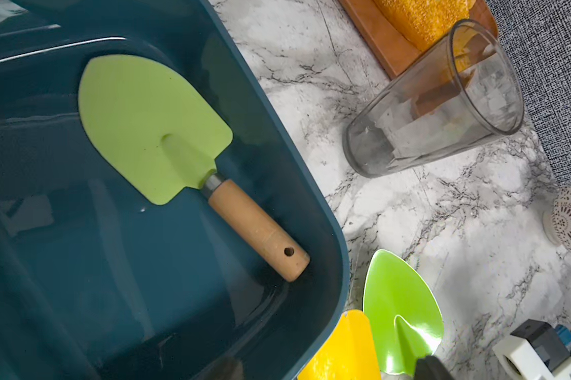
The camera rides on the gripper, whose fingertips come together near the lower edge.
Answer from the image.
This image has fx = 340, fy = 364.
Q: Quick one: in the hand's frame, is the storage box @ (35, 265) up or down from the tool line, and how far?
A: down by 0.031 m
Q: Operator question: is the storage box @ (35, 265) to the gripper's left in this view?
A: yep
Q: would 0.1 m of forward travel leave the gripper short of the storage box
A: nope
